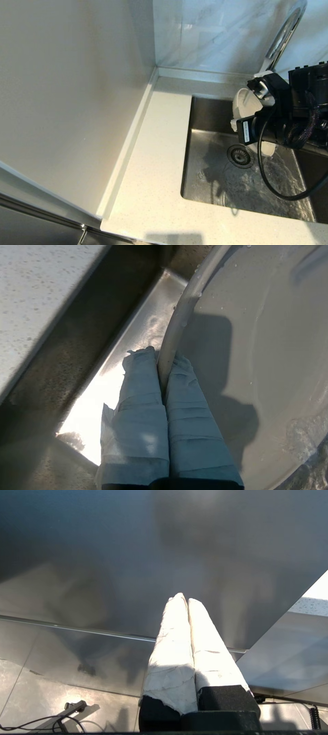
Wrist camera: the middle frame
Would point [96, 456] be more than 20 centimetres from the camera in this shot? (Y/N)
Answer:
Y
